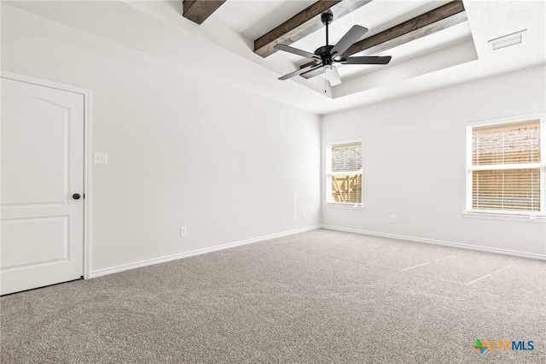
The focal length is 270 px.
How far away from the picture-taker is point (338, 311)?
220 centimetres

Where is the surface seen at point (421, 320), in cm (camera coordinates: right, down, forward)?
(113, 106, 204)

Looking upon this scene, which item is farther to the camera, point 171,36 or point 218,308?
point 171,36

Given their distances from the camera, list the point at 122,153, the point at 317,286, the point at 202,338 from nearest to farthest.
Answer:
the point at 202,338 → the point at 317,286 → the point at 122,153

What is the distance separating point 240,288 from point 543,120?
4632mm

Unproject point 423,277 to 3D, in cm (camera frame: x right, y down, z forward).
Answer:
(168, 106, 299)

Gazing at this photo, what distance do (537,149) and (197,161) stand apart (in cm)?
488

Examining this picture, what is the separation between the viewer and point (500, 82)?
400 cm

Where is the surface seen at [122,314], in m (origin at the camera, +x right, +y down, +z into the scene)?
(-1.19, 1.05, 2.13)

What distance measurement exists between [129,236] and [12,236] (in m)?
1.04

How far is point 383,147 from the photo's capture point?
525 cm

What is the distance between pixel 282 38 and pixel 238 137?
1.74m

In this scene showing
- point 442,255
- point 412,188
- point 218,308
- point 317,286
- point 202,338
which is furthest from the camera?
point 412,188

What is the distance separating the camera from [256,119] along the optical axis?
4.85 metres

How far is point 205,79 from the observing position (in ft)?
13.3

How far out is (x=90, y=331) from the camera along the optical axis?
1.89 m

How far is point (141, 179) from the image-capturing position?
3.41 meters

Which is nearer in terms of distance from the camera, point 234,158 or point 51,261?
point 51,261

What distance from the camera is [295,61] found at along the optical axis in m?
4.29

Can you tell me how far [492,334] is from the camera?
73.5 inches

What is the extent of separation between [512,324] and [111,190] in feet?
13.1

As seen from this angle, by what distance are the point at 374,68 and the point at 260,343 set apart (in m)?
4.35

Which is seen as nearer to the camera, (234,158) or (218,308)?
(218,308)
